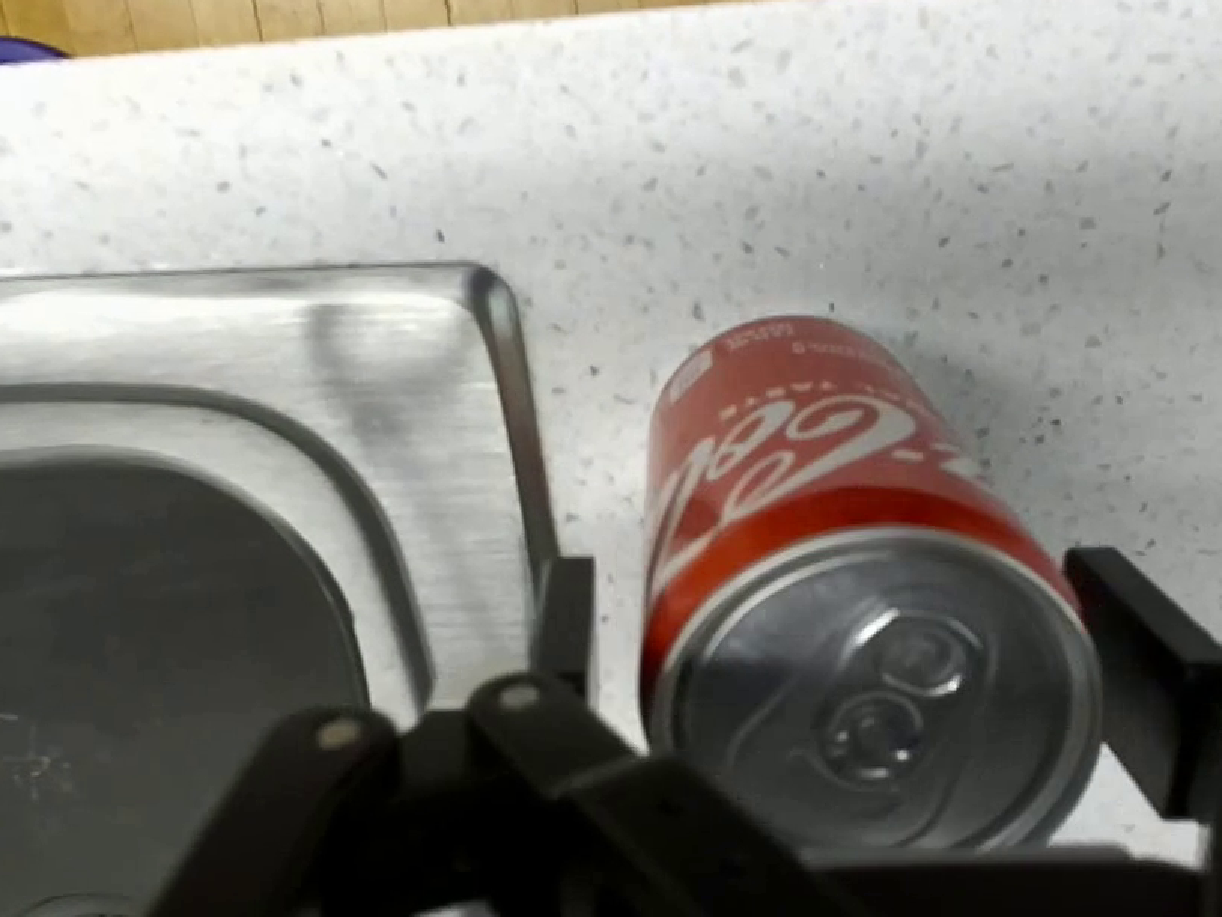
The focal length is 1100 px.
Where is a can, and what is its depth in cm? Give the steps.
Location: (867, 661)
Opposite edges: (647, 581), (1064, 581)
Size in the image = 1064 - 647 = 417 px
Real size ≈ 5.2 cm
Distance from the camera = focal length × real size / size in the image = 1100 × 5.2 / 417 = 13.7 cm
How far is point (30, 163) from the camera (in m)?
0.212
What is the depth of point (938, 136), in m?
0.205
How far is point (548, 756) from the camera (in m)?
0.109
